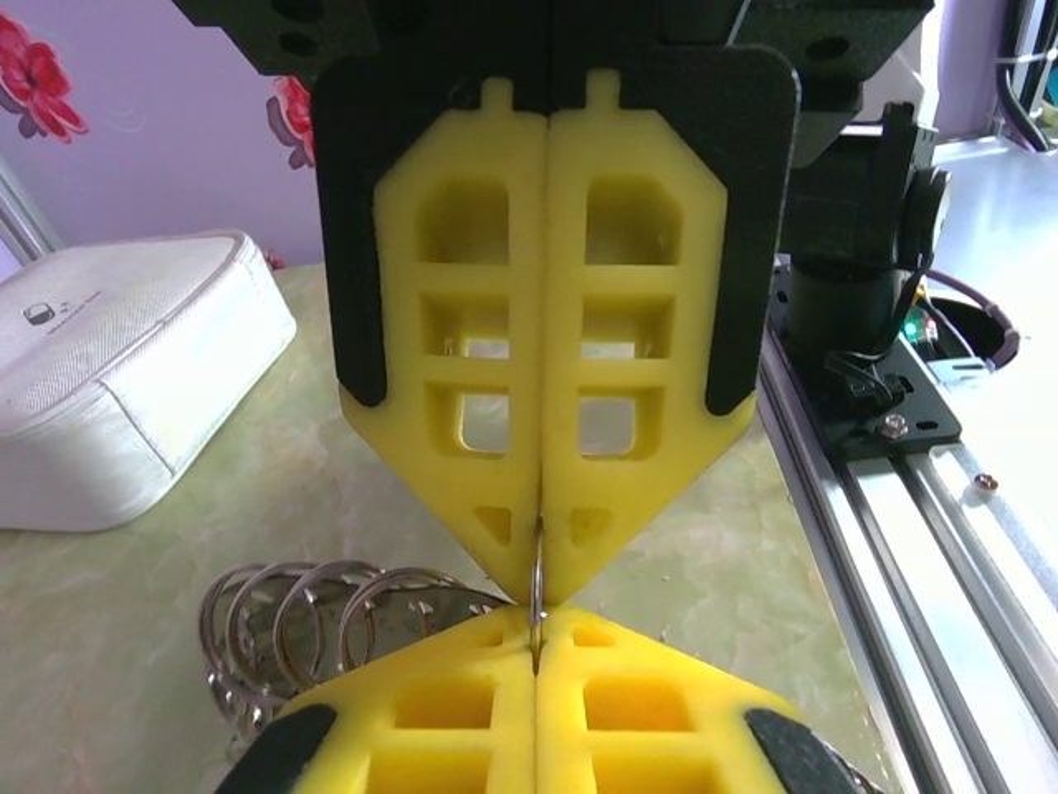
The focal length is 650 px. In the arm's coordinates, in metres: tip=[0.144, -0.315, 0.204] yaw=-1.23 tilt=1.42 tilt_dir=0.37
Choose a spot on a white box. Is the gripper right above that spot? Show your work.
White box: at (134, 343)
Where the gripper would land: (536, 599)
Offset right in the image ≈ -0.293 m
Offset up in the image ≈ 0.296 m
Image right, in the arm's axes = (cos(yaw), sin(yaw)) = (cos(-1.23), sin(-1.23)) = (0.334, -0.942)
Image up, in the arm's axes = (-sin(yaw), cos(yaw)) = (0.942, 0.334)
Move = offset right × image right + offset up × image up = -0.293 × (0.334, -0.942) + 0.296 × (0.942, 0.334) = (0.181, 0.375) m
New position = tip + move = (0.144, -0.315) + (0.181, 0.375) = (0.325, 0.060) m
Length of the move = √(0.181² + 0.375²) = 0.416 m
Lined up (within 0.02 m)? 0.416 ≥ 0.02, so no
